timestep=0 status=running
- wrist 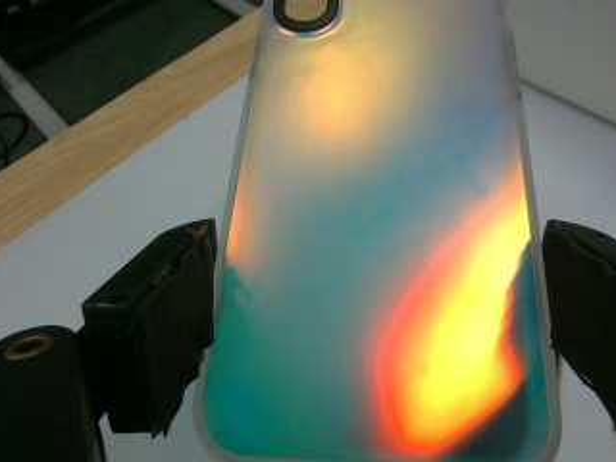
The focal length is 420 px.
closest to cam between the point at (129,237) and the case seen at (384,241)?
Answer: The case seen at (384,241).
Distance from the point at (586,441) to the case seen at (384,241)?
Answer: 17.3 centimeters.
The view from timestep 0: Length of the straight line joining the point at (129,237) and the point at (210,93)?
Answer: 16.1 centimeters.
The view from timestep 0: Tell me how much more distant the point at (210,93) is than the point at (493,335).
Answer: 29.0 centimeters.
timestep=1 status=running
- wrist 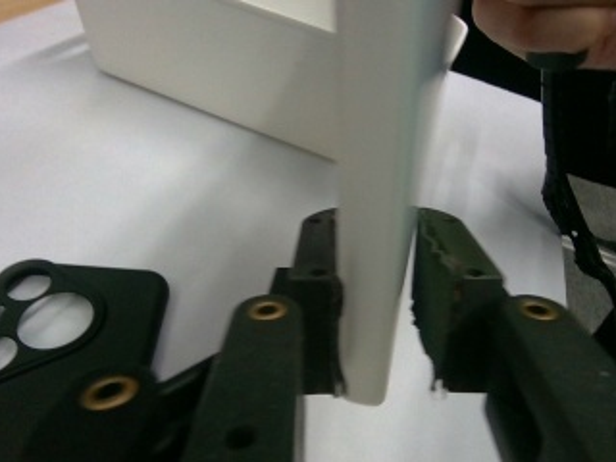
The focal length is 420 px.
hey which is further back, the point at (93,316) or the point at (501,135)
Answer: The point at (501,135).
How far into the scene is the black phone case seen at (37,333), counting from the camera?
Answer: 18.9 centimeters.
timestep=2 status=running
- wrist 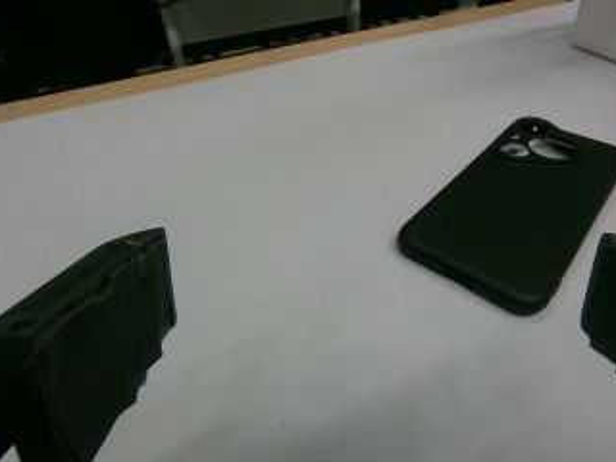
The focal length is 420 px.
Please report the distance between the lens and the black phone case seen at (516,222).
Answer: 20.9 centimeters.
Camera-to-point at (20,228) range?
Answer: 24.1 centimeters.
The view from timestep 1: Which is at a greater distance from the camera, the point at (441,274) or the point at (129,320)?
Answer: The point at (129,320).
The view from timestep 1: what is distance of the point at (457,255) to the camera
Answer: 8.1 centimeters.
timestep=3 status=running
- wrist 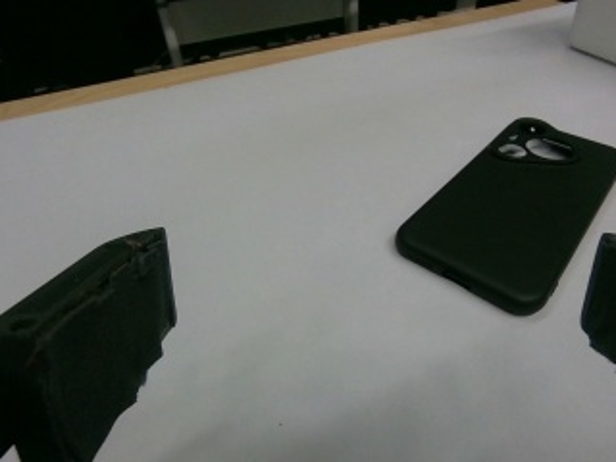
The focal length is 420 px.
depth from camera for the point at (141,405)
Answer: 16.0 centimeters.
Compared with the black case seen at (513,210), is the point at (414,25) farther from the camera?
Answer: Yes.
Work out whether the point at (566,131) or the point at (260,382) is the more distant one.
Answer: The point at (566,131).
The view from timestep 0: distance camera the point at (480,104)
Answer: 9.3 centimeters.
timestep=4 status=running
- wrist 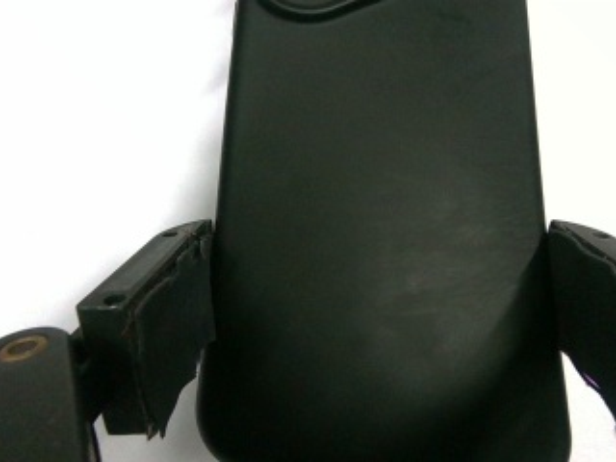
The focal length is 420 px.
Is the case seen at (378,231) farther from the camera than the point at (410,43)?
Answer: No.
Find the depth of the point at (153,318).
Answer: 7.3 centimeters.
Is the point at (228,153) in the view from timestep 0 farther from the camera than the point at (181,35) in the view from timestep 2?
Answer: No.
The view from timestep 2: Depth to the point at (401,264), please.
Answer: 20.6 centimeters.
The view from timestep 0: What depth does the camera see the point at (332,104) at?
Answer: 9.7 centimeters.
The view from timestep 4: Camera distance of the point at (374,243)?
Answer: 8.9 centimeters.
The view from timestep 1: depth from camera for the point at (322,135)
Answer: 29.5 centimeters.
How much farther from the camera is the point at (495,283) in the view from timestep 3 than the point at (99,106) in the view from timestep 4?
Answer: 2.5 centimeters.
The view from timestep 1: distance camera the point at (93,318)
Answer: 19.3 centimeters.
